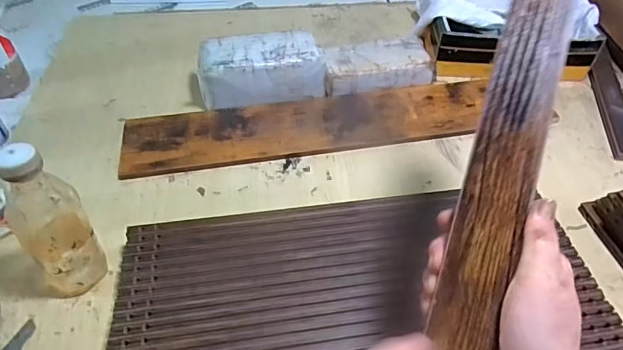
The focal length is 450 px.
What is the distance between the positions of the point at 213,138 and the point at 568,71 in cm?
71.2

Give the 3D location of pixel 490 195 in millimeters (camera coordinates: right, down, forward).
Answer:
(120, 14, 302)

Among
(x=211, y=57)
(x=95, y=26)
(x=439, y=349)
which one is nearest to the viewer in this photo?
(x=439, y=349)

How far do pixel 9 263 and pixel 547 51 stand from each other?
0.647 meters

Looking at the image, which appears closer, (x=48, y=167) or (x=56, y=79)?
(x=48, y=167)

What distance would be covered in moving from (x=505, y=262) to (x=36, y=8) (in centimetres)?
122.5

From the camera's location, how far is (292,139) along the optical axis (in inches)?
30.13

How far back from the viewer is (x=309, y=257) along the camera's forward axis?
1.827ft

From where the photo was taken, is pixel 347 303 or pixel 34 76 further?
pixel 34 76

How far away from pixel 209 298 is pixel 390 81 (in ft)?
1.703

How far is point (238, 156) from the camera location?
0.732 meters

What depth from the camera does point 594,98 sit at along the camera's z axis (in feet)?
2.872

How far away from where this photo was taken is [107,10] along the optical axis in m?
1.101

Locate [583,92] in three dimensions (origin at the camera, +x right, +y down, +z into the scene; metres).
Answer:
(0.534, -0.162, 0.889)

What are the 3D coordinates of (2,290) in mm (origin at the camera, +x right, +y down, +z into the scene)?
(-383, 143, 562)

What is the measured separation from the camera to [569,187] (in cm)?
70.4

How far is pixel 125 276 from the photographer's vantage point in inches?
21.12

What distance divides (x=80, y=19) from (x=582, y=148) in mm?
1101

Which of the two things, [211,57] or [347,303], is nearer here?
[347,303]

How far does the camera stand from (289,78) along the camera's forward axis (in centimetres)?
78.9

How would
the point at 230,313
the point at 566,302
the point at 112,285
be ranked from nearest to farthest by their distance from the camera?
the point at 566,302, the point at 230,313, the point at 112,285

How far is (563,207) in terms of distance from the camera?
0.678 metres

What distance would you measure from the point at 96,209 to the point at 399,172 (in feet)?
1.509
